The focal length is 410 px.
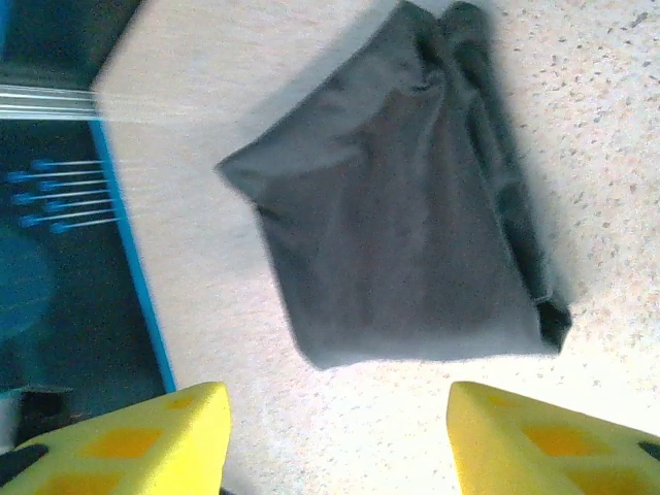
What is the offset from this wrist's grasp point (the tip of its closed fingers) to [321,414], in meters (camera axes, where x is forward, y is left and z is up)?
(0.340, 0.013, -0.140)

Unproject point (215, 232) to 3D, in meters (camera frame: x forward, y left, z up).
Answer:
(0.505, 0.146, 0.024)

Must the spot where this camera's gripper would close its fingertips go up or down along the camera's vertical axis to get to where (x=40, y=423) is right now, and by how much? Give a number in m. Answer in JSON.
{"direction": "down", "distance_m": 0.079}

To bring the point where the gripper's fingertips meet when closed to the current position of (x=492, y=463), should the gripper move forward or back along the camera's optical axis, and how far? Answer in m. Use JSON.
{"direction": "back", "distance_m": 0.024}

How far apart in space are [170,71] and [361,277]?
39.6 cm

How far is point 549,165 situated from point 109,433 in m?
0.248

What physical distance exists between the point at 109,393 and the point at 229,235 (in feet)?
1.431

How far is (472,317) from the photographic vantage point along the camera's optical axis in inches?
8.81

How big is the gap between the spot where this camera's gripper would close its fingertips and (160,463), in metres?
0.043

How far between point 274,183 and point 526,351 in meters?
0.223

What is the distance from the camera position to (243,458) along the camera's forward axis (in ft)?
1.902

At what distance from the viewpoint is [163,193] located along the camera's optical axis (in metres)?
0.584

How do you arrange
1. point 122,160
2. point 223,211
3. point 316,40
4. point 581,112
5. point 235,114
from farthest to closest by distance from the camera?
1. point 122,160
2. point 223,211
3. point 235,114
4. point 316,40
5. point 581,112

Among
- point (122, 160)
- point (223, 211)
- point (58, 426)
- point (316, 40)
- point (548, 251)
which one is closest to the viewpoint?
point (548, 251)

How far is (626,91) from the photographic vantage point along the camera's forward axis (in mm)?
204

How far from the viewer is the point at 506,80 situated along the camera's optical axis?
24.1 centimetres

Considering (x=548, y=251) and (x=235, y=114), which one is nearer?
(x=548, y=251)

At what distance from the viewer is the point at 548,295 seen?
0.214 metres

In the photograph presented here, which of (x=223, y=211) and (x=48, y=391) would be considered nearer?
(x=48, y=391)

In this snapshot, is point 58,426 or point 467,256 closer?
point 467,256

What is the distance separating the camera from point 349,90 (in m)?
0.247

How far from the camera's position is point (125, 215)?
71.2cm

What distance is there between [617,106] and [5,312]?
2.610ft

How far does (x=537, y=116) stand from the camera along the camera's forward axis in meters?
0.234

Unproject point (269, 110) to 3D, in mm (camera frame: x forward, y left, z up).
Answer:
(390, 60, 136)

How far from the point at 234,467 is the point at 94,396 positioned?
283mm

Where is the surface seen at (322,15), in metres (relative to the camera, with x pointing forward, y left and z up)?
(0.324, 0.008, 0.191)
